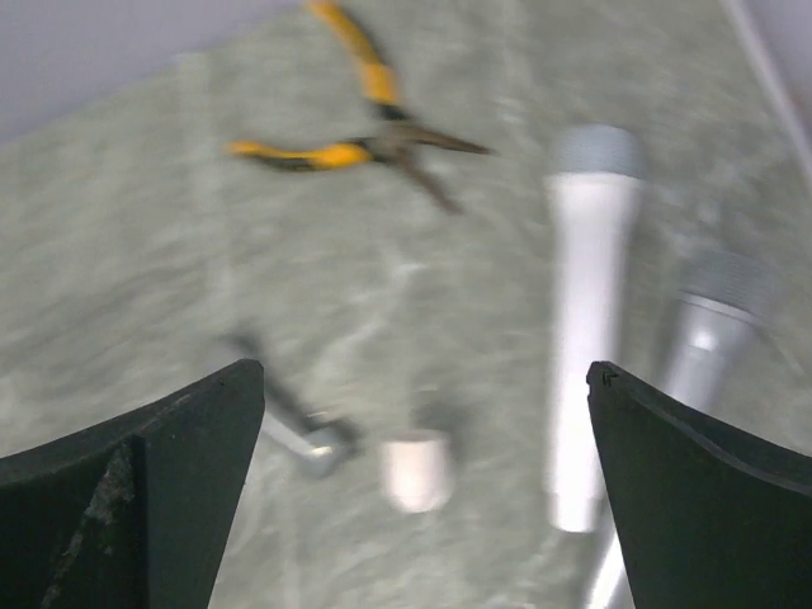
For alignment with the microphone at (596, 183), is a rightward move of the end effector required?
Yes.
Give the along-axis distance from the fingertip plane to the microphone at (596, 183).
16.3 cm.
